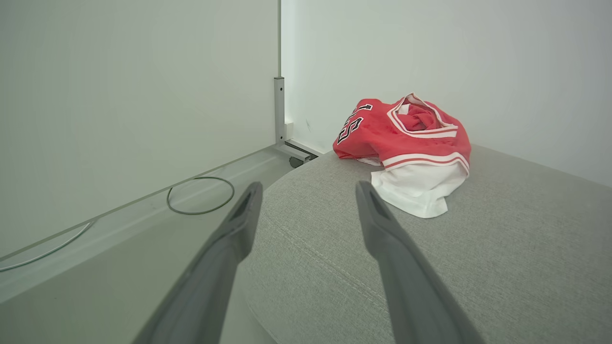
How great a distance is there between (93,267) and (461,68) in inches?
45.50

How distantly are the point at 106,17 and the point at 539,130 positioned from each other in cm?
109.7

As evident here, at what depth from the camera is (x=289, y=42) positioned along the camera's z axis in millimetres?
959

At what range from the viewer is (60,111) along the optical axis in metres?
0.513

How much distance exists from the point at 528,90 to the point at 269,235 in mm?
716

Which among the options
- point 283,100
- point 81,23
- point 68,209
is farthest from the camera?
point 283,100

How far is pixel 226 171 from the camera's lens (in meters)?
1.007

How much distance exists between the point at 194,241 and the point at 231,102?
0.500 meters

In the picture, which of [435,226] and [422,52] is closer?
[435,226]

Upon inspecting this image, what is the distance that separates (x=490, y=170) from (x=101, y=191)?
94.2 cm

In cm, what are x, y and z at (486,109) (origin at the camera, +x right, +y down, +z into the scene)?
(49.2, -20.7, 62.6)

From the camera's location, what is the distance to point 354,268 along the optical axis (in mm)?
256

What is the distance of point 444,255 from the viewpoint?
252 millimetres

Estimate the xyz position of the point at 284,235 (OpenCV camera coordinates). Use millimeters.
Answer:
(-30, 68, 305)

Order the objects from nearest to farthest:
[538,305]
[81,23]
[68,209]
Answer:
[538,305]
[81,23]
[68,209]

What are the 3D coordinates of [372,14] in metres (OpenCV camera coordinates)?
(0.208, -0.544, 0.725)

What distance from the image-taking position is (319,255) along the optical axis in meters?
0.275

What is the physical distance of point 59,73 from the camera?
0.486m

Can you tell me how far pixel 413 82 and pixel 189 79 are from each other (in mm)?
698

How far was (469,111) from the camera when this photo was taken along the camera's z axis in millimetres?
652

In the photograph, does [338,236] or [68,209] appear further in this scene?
[68,209]

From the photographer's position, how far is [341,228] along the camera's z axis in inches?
11.63

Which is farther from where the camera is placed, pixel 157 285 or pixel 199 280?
pixel 157 285
